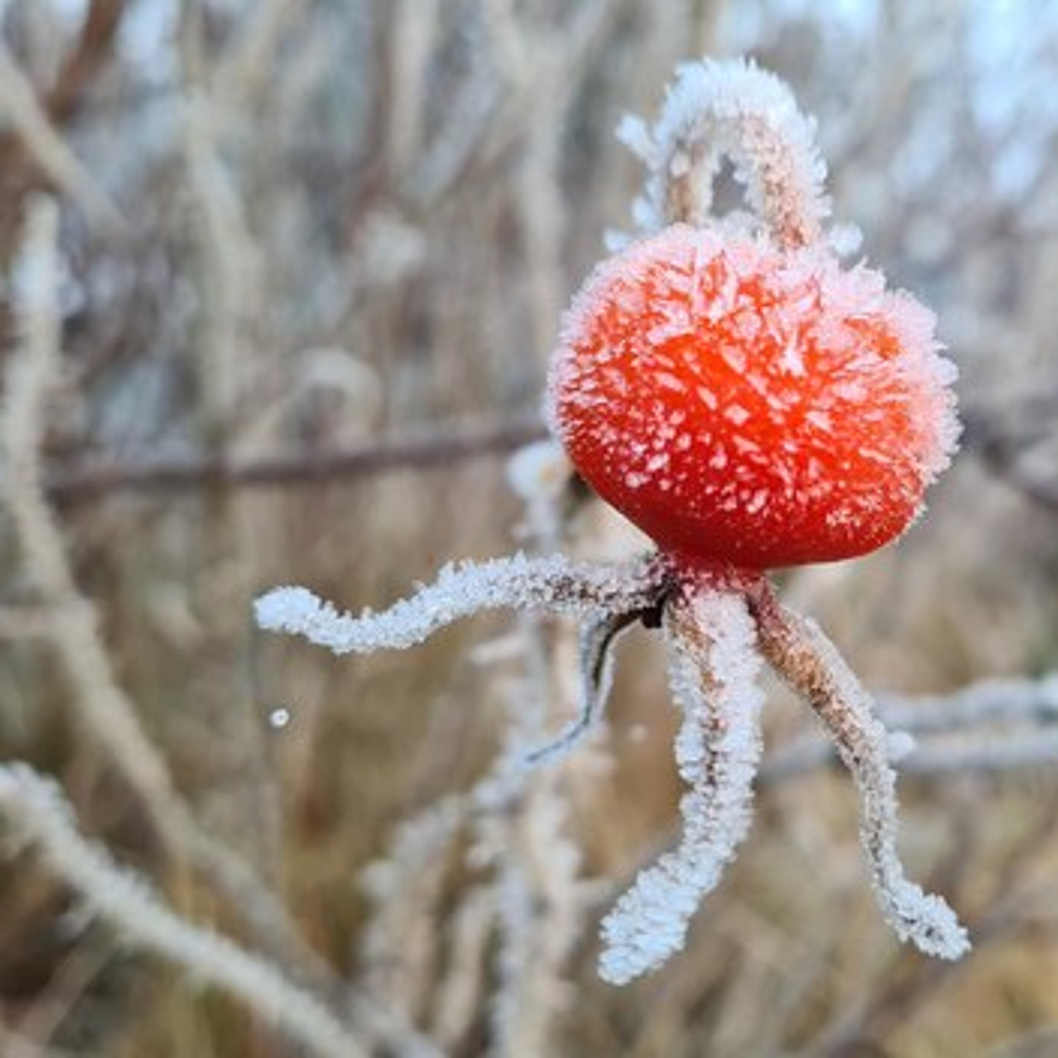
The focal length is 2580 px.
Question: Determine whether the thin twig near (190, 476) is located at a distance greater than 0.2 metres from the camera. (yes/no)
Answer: yes

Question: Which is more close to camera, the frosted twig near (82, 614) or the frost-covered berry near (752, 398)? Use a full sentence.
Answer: Checking the frosted twig near (82, 614) against the frost-covered berry near (752, 398), the one with less depth is the frost-covered berry.

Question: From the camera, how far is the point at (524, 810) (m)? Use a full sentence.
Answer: In this image, the depth of the point at (524, 810) is roughly 0.196 metres.

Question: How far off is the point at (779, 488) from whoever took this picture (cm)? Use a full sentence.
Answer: The point at (779, 488) appears at a camera distance of 13.3 centimetres.

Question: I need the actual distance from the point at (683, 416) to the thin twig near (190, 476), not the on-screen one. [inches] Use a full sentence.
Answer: A string stretched from the point at (683, 416) to the thin twig near (190, 476) would measure 6.7 inches.

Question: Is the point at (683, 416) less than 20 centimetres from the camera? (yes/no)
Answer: yes

